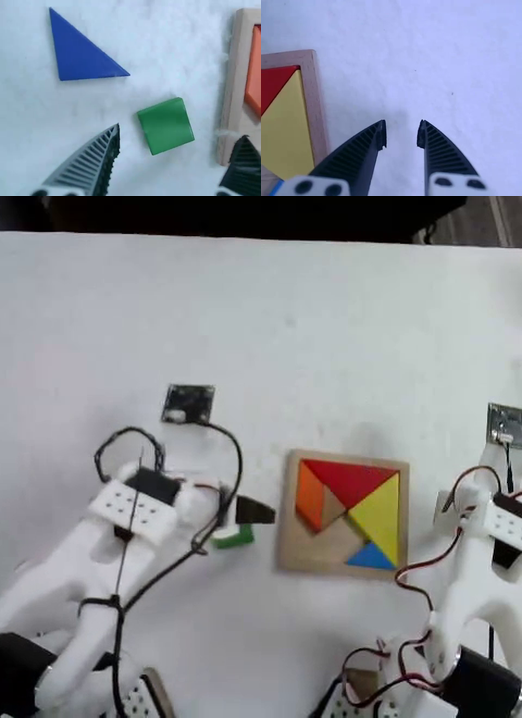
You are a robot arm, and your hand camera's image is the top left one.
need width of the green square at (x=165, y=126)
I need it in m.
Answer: 0.036 metres
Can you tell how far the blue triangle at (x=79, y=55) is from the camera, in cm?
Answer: 12.6 centimetres
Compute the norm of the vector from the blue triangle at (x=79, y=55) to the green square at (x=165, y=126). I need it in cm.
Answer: 8.0 centimetres
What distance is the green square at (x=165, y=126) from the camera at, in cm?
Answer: 14.0 centimetres
